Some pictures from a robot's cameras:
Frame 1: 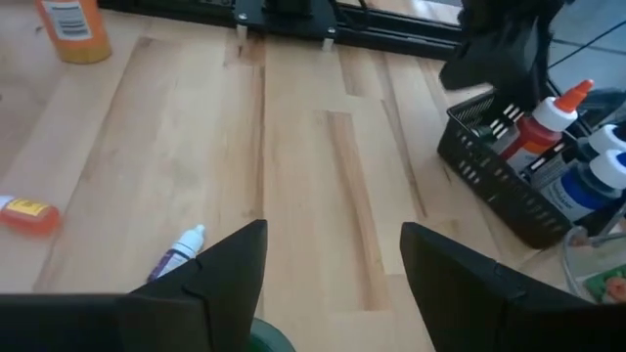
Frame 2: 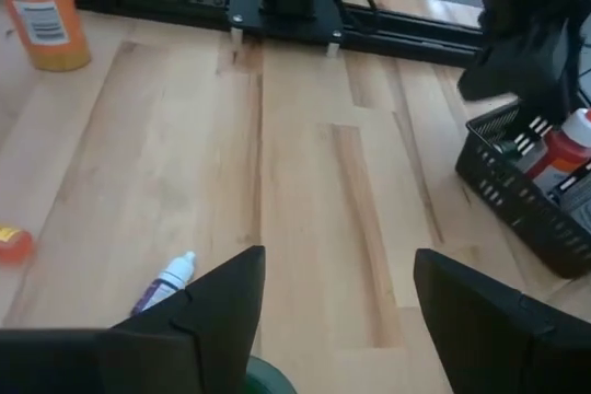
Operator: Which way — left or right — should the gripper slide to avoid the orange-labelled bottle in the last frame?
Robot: right
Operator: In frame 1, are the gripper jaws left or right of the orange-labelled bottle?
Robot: right
